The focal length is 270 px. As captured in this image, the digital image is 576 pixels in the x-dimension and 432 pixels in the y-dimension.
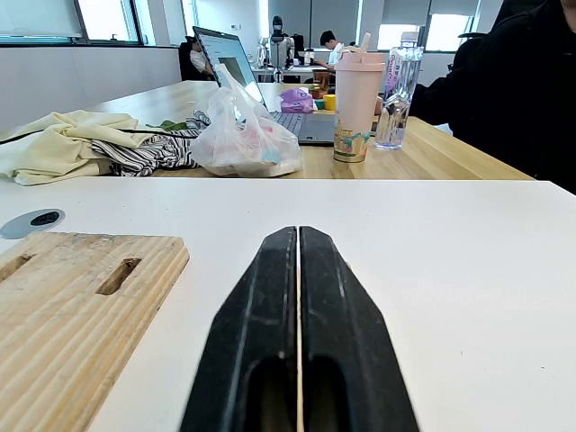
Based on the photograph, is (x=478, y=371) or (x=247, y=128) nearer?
(x=478, y=371)

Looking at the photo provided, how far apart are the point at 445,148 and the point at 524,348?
557 millimetres

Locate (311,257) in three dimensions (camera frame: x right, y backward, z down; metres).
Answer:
(0.005, -0.074, 0.009)

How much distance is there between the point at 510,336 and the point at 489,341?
18 mm

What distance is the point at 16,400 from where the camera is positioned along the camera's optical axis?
0.413 ft

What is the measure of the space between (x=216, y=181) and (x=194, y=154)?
3.06 inches

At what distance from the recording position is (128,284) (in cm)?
19.5

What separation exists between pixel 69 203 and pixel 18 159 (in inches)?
4.73

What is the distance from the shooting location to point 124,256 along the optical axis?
222 millimetres

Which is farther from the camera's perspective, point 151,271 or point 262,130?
point 262,130

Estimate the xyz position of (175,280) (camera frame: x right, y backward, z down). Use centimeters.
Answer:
(-10.0, -23.1, 4.7)

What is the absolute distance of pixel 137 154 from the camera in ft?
1.501

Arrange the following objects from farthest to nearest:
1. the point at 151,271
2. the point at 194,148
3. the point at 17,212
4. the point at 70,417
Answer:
the point at 194,148 → the point at 17,212 → the point at 151,271 → the point at 70,417

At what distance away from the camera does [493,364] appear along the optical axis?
0.177 m

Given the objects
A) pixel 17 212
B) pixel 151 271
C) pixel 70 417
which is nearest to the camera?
pixel 70 417

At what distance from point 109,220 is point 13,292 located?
0.476 feet

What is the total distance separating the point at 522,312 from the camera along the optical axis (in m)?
0.214

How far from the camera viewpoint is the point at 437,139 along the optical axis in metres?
0.719

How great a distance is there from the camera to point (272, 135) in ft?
1.546

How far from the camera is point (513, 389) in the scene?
0.163 meters

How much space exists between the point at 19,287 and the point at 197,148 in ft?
1.023

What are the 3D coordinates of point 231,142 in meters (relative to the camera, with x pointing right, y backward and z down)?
(-0.099, -0.430, -0.129)

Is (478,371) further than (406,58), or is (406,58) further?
(406,58)
